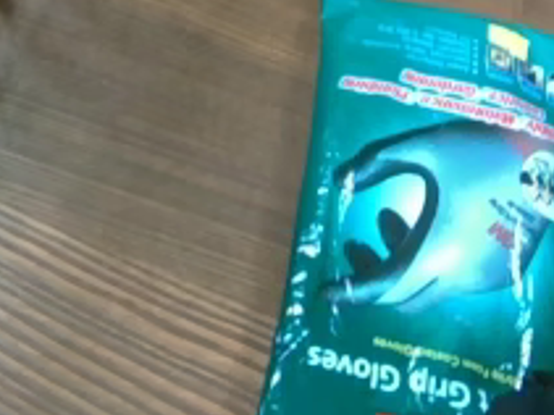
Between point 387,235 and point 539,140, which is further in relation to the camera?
point 539,140

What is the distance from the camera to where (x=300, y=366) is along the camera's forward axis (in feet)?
1.175

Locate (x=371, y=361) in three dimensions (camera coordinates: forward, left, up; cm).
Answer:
(36.4, -3.5, -6.0)

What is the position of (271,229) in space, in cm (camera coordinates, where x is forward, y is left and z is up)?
(39.2, 0.4, -0.9)

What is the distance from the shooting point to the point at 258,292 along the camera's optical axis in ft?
1.247

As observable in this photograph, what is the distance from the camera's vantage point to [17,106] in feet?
1.252

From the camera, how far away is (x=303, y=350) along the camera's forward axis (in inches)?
14.20

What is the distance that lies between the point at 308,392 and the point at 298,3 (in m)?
0.196

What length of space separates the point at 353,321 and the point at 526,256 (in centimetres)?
8.4

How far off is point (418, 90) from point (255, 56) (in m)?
0.078

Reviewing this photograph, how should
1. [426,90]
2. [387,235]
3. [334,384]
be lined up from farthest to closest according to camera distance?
[426,90] → [387,235] → [334,384]

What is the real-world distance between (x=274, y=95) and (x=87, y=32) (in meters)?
0.096

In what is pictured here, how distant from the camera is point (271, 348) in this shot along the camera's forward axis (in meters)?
0.364

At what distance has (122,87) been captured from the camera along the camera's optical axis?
1.306 ft

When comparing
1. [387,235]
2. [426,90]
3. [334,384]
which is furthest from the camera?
[426,90]

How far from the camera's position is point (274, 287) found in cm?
38.3

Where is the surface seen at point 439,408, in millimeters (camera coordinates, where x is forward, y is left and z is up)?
(363, -61, -77)

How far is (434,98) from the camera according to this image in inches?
16.16

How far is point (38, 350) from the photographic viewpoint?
348 millimetres

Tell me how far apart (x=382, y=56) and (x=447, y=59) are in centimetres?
3.1

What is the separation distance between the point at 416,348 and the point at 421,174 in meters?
0.077

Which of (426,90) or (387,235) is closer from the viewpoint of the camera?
(387,235)

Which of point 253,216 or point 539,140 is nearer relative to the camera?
point 253,216
